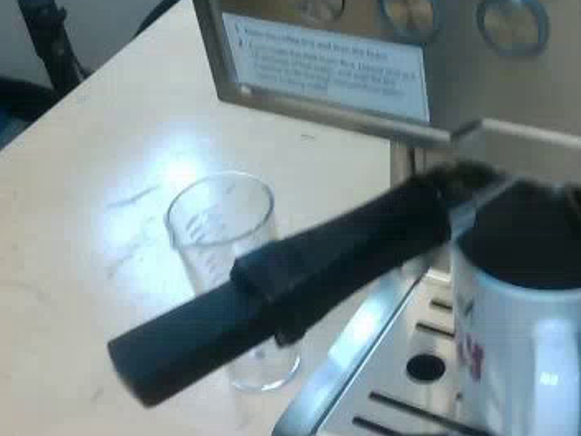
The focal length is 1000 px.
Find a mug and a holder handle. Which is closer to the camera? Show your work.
Mug: at (550, 347), depth ~ 36.3 cm
Holder handle: at (274, 283), depth ~ 31.4 cm
Comparison: 31.4 < 36.3
Answer: holder handle
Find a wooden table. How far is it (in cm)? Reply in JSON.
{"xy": [23, 366], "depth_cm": 57.9}
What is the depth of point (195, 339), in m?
0.309
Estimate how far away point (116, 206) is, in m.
0.675
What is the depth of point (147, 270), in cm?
62.6
